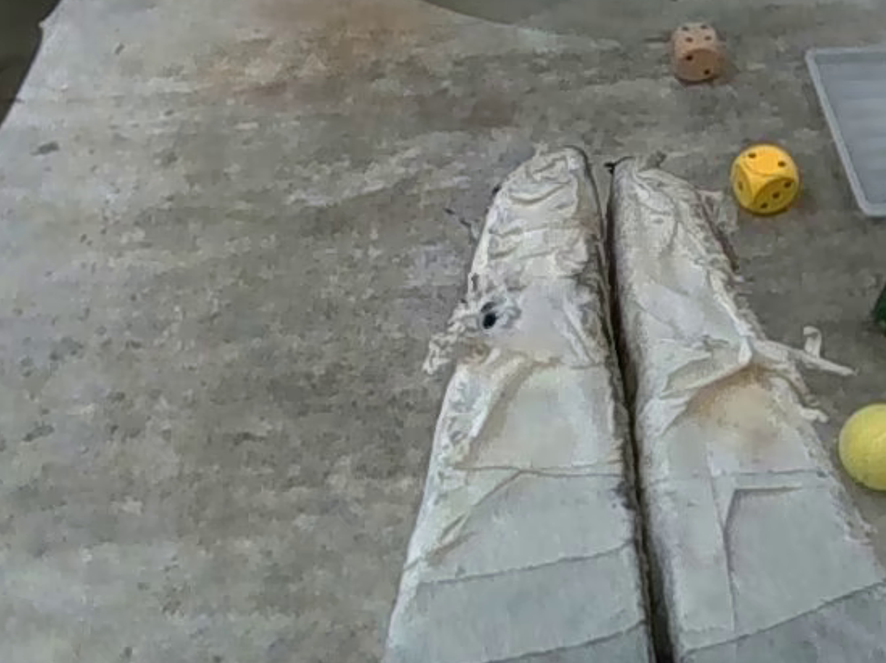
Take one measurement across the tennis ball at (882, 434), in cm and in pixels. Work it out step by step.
Actual span ≈ 6.3 cm
Edge pixels: (882, 404), (882, 489)
Apparent span = 489 − 404 = 85 px
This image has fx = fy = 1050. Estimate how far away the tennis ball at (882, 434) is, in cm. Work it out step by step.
Depth = focal length × actual span ÷ apparent span = 1050 × 6.3 ÷ 85 = 77.8 cm
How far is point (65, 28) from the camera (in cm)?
135.3
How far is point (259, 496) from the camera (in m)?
0.85
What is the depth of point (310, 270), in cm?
101.8
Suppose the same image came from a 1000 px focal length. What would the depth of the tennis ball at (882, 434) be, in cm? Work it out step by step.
Depth = focal length × actual span ÷ apparent span = 1000 × 6.3 ÷ 85 = 74.1 cm
